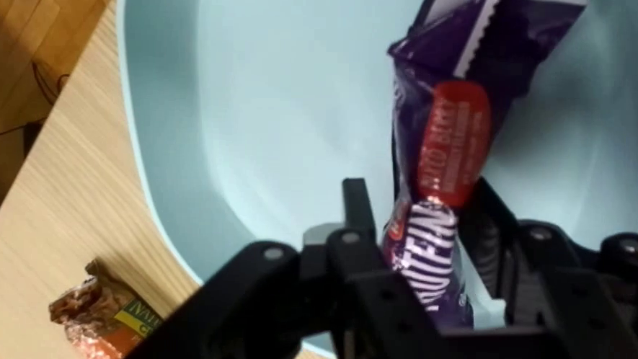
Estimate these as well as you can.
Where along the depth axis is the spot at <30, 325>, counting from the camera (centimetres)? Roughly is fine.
Around 42 centimetres.

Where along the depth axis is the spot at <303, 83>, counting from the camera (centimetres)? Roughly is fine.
Around 21 centimetres.

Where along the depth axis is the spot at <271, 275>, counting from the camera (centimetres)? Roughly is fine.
Around 11 centimetres.

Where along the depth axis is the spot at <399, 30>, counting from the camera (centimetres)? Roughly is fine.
Around 18 centimetres.

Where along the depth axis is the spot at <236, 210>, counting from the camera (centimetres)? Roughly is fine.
Around 25 centimetres.

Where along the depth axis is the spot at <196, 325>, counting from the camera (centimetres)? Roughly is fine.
Around 10 centimetres.

